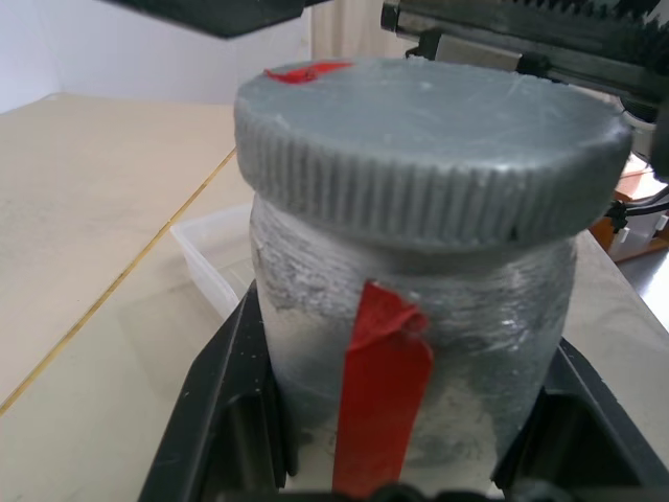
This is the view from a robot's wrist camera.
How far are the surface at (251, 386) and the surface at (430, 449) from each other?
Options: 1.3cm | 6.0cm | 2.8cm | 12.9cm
2.8cm
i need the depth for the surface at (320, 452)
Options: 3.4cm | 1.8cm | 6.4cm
6.4cm
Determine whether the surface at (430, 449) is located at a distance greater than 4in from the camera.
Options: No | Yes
No
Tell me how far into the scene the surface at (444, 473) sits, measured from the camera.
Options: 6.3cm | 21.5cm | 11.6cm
6.3cm
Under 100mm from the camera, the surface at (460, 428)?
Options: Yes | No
Yes
